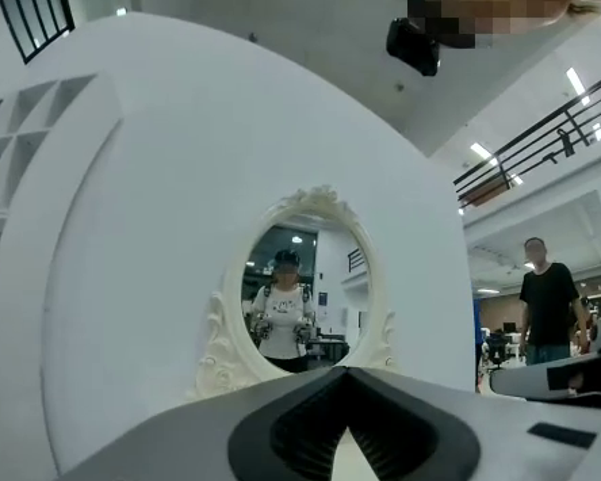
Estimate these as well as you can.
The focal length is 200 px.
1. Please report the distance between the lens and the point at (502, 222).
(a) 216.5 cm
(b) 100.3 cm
a
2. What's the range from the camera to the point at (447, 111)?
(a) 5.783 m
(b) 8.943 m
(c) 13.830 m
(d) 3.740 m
d
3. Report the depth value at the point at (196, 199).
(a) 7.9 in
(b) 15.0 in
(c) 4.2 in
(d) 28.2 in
d
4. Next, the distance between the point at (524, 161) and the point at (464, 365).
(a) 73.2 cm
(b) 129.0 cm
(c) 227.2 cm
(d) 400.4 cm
d
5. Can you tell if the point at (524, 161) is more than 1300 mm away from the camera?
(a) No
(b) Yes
b
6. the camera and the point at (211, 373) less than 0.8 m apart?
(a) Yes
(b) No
a
